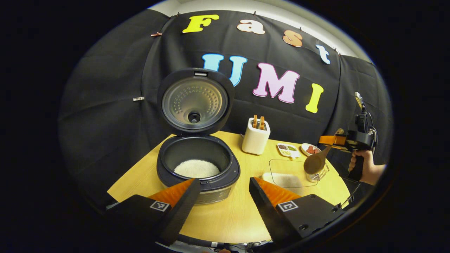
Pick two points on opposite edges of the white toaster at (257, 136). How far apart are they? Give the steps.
Real span ~ 12.7 cm
Endpoints: (245, 133), (268, 140)
Span in pixels = sqrt((268 - 245)**2 + (140 - 133)**2) = 24 px
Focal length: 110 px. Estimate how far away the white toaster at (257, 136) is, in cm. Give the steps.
Distance from the camera = focal length * real span / span in pixels = 110 * 12.7 / 24 = 58.2 cm
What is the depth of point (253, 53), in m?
0.644
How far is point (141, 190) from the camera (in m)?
0.244
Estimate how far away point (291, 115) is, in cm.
79.4
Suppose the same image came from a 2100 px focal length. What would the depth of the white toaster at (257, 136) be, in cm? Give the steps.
Distance from the camera = focal length * real span / span in pixels = 2100 * 12.7 / 24 = 1111.2 cm
